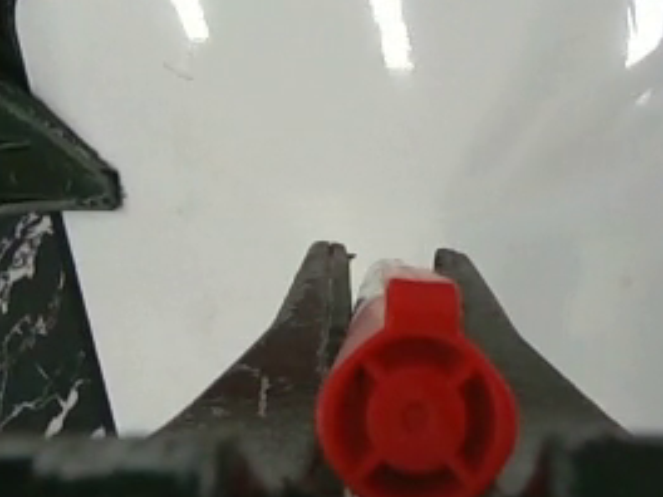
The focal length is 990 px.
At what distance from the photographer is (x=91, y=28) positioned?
32.7 cm

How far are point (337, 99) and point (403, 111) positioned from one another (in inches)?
0.83

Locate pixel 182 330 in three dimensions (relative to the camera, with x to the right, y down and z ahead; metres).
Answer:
(-0.051, 0.027, 0.349)

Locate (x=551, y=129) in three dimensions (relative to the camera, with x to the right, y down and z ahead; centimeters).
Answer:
(6.1, -3.3, 26.9)

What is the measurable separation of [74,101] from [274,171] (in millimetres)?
80

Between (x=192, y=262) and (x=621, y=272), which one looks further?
(x=192, y=262)

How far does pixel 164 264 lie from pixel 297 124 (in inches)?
3.00

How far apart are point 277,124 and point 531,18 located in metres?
0.09

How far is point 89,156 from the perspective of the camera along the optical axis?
33.4cm

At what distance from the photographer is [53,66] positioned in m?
0.34

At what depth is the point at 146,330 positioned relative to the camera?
35.7cm

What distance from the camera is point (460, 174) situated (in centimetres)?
28.6

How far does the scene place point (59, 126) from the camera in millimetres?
333

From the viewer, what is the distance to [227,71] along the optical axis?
12.10 inches

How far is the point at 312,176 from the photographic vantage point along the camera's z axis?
12.04 inches

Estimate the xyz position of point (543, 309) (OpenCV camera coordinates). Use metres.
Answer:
(0.062, 0.018, 0.286)

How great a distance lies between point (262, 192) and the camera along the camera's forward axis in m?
0.32

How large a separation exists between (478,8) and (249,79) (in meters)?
0.08

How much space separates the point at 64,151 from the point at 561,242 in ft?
0.54
